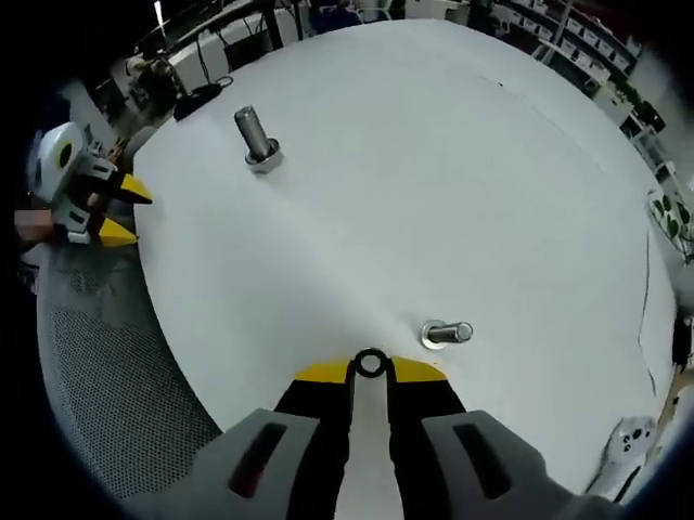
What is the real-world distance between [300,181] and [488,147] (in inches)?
8.09

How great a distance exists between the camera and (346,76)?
0.886 ft

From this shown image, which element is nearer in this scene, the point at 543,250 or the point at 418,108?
the point at 543,250

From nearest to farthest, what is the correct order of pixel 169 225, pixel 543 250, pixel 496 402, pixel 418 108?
pixel 496 402
pixel 543 250
pixel 169 225
pixel 418 108

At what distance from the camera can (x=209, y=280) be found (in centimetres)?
16.8

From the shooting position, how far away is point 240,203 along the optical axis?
193 mm

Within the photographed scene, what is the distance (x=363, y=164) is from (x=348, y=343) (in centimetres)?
15.5

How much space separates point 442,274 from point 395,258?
3.8cm

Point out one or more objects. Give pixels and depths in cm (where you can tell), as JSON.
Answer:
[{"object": "small silver threaded stud", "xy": [447, 334]}, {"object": "white round table", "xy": [434, 163], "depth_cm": 19.7}, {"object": "washer", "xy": [370, 363]}]

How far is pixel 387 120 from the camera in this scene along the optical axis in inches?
8.74

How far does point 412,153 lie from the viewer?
203mm

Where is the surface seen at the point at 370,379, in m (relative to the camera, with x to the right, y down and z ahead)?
(0.007, 0.082, 0.139)

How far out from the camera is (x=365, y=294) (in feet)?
0.523

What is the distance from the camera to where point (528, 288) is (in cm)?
15.3

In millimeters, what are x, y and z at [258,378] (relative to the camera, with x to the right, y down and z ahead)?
(-75, 89, 141)

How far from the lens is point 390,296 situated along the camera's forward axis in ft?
0.518

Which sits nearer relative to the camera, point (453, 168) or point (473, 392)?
point (473, 392)

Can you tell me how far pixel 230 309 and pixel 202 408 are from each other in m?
0.100
